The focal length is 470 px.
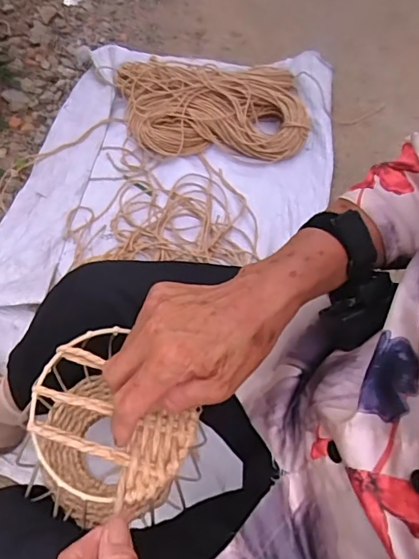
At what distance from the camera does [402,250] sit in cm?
38.0

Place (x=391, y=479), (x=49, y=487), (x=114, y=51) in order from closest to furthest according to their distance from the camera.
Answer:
(x=391, y=479) < (x=49, y=487) < (x=114, y=51)

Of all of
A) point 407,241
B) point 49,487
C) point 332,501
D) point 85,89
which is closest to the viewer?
point 332,501

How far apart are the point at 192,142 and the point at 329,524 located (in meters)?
1.016

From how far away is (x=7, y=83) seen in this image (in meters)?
1.289

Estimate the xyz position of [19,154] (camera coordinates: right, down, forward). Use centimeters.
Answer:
(-50.0, -32.9, 117.2)

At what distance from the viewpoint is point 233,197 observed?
1.126 meters

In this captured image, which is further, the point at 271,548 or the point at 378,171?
the point at 378,171

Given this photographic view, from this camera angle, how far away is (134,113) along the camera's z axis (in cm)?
120.4

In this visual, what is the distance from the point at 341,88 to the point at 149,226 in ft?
2.501

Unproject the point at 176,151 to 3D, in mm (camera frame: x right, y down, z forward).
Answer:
(-84, -326, 1169)

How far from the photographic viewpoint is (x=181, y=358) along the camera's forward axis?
11.99 inches

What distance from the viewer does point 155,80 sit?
124.9 centimetres

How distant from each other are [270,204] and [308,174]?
0.424 feet

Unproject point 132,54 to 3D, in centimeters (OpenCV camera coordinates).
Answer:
(-24.2, -71.0, 139.5)

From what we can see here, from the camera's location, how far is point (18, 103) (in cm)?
126.8

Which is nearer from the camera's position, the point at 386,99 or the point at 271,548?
the point at 271,548

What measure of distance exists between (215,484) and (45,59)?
4.161 ft

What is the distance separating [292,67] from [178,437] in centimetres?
121.0

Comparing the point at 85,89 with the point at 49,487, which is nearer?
the point at 49,487

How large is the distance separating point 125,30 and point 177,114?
22.36 inches

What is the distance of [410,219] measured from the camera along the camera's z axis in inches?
14.73

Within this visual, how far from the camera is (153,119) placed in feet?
3.817
